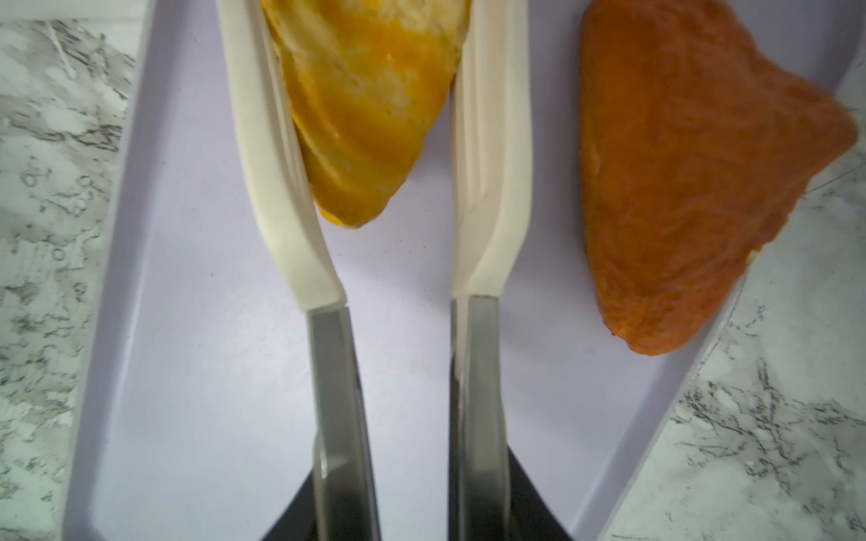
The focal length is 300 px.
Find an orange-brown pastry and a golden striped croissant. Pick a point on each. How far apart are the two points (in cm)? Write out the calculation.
Orange-brown pastry: pixel (711, 134), depth ≈ 9.9 cm
Golden striped croissant: pixel (368, 57), depth ≈ 8.1 cm
Difference across the image ≈ 10.9 cm
Depth difference = 9.9 - 8.1 = 1.8 cm
Straight-line distance = √(difference across the image² + depth difference²) = √(10.9² + 1.8²) = 11.0 cm
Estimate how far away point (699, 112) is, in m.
0.099
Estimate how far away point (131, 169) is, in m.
0.131
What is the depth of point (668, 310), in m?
0.120
